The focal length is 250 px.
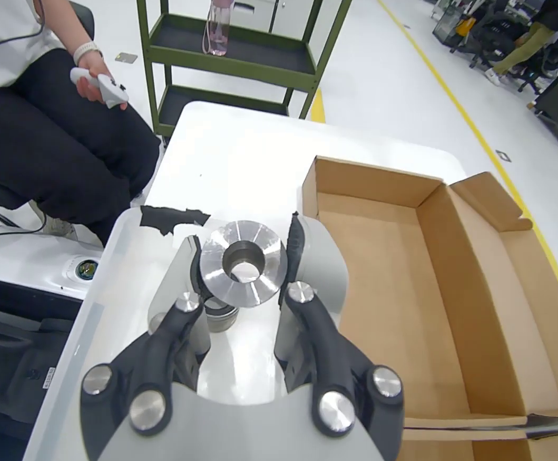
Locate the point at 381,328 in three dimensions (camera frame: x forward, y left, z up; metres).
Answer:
(0.318, -0.127, -0.123)

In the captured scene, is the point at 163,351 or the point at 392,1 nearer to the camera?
the point at 163,351

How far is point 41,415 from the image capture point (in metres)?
0.13

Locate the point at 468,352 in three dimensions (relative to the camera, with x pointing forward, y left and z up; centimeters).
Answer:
(30.8, -23.0, -14.7)

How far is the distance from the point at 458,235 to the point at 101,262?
430 millimetres

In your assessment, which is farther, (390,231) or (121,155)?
(121,155)

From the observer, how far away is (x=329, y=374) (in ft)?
0.21

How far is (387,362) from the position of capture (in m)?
0.30

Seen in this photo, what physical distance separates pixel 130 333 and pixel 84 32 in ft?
2.17

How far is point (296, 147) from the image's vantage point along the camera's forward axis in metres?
0.48

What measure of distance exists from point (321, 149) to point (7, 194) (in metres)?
0.62

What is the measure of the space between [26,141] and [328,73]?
6.830 feet

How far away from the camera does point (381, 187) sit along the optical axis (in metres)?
0.41

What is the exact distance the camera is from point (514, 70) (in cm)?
294.7

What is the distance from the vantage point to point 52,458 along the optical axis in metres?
0.18

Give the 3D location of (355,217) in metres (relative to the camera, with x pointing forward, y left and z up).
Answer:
(0.408, -0.119, 0.020)

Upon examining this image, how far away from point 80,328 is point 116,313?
0.328 ft

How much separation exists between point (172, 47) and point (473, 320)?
1187mm

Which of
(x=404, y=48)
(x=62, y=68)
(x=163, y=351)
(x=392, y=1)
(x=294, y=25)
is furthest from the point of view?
(x=392, y=1)

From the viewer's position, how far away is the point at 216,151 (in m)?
0.43

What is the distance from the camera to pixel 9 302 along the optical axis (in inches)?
18.61

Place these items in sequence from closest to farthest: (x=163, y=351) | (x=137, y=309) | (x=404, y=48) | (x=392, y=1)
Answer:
(x=163, y=351) < (x=137, y=309) < (x=404, y=48) < (x=392, y=1)

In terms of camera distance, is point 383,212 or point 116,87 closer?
point 383,212
